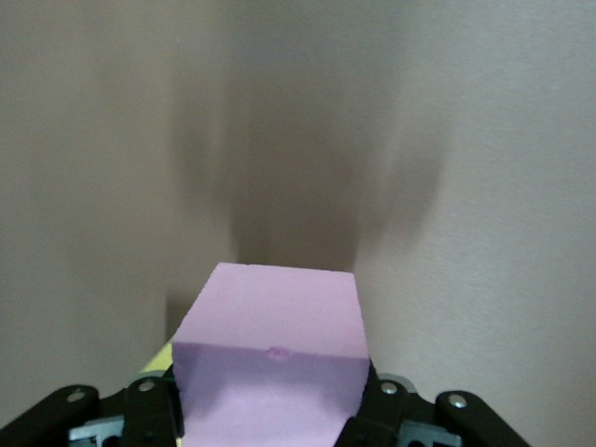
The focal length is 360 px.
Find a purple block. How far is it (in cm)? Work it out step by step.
Position in the image: (270, 344)
Endpoints: (173, 355), (368, 355)
Size in pixels = 368 - 173 = 195 px
Real size ≈ 6.0 cm
Depth = focal length * real size / size in pixels = 360 * 6.0 / 195 = 11.1 cm
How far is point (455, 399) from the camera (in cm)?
10.7
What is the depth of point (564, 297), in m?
0.175
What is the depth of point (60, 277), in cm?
25.8
